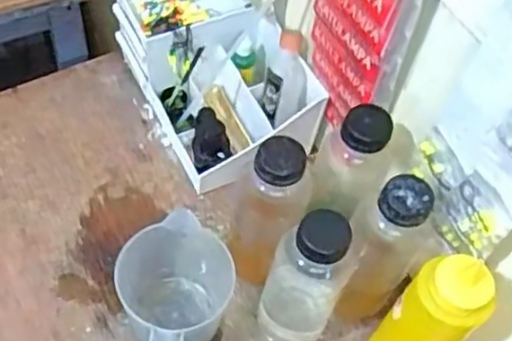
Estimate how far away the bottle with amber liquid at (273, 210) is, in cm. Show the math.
Endpoints: (299, 143), (236, 274)
True size ≈ 13.1 cm
Size in the image = √((299 - 236)² + (274 - 143)²) = 145 px
Focal length ≈ 680 px
Depth = focal length · true size / size in the image = 680 · 13.1 / 145 = 61.4 cm
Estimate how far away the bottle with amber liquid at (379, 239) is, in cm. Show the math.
Endpoints: (402, 173), (373, 317)
True size ≈ 13.1 cm
Size in the image = √((402 - 373)² + (317 - 173)²) = 147 px
Depth = focal length · true size / size in the image = 680 · 13.1 / 147 = 60.6 cm
